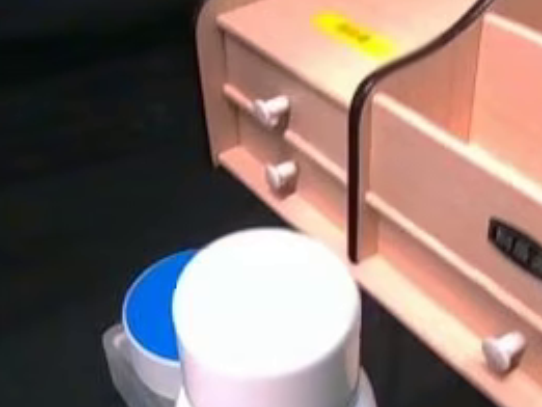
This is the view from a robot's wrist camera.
- farther of the jar at 150,310 and the spot at 25,376: spot at 25,376
- viewer distance to the spot at 403,146 (cm): 30
- nearer to lens (the spot at 395,395 / the spot at 252,3): spot at 395,395
